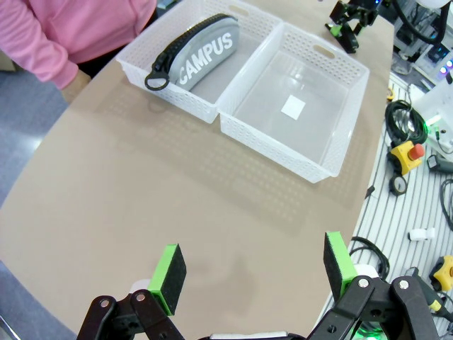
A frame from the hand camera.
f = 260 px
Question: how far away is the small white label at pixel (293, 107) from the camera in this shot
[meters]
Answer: About 0.489 m from the camera.

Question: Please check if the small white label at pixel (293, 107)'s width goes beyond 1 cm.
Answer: yes

